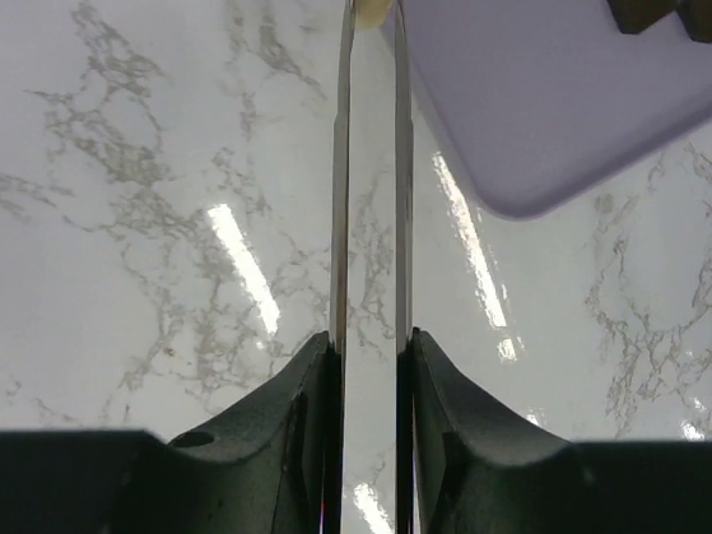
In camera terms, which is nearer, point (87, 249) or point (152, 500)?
point (152, 500)

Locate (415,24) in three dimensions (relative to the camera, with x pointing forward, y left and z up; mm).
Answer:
(263, -32, 128)

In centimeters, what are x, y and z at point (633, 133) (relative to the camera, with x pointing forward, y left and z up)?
(28.7, -16.3, 7.9)

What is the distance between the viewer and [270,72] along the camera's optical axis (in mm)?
268

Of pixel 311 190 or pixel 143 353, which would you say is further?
pixel 143 353

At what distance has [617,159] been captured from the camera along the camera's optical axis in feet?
0.954

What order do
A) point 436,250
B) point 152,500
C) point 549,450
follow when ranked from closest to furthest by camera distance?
1. point 152,500
2. point 549,450
3. point 436,250

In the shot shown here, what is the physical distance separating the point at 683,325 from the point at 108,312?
0.370 m

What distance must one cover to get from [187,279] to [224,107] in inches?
3.93

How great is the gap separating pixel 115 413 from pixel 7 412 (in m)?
0.064

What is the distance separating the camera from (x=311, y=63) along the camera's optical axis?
268mm

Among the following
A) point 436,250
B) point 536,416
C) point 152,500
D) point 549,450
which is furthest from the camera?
point 536,416

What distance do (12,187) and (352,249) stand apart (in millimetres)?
187

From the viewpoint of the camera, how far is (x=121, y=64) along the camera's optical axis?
0.262 meters

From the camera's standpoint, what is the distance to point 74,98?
10.42 inches

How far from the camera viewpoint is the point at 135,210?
0.283 metres

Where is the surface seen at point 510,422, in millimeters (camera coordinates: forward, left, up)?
(80, -25, -25)

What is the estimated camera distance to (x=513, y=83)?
27.5 cm

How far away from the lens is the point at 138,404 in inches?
12.44

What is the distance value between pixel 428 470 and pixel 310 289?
21.8cm

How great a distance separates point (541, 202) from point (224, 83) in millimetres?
191

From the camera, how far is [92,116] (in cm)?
26.8
